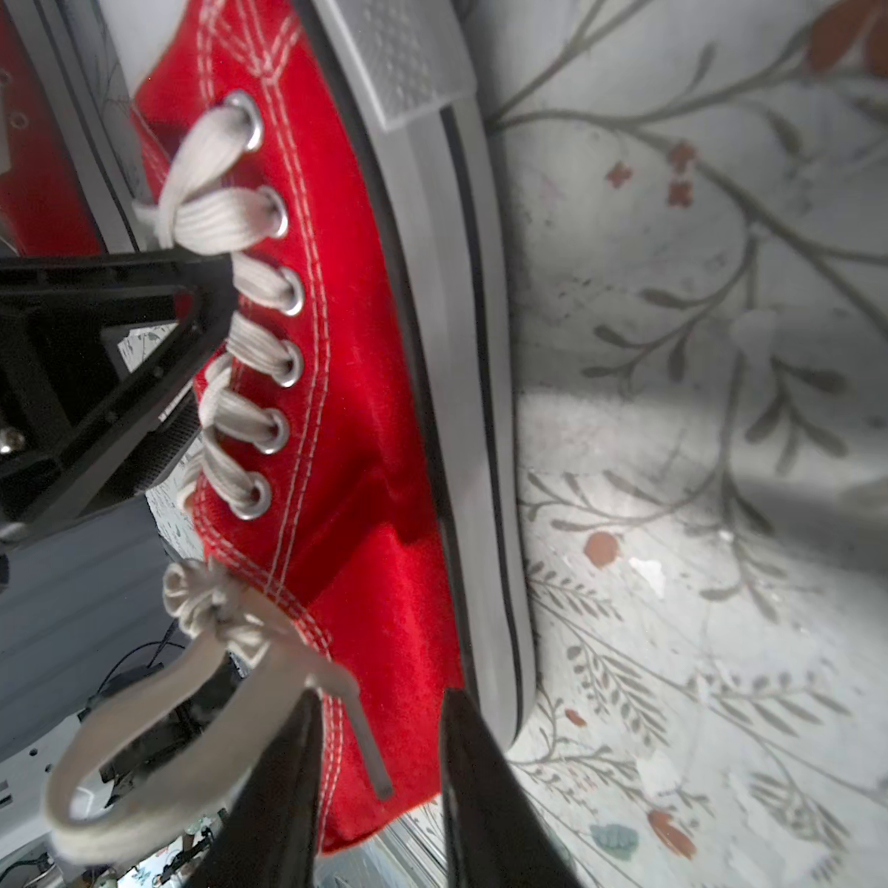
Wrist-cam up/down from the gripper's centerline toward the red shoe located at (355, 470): Up.
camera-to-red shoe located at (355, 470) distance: 4 in.
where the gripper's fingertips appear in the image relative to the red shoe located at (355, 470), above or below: Below.
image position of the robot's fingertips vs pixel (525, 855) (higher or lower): Higher.
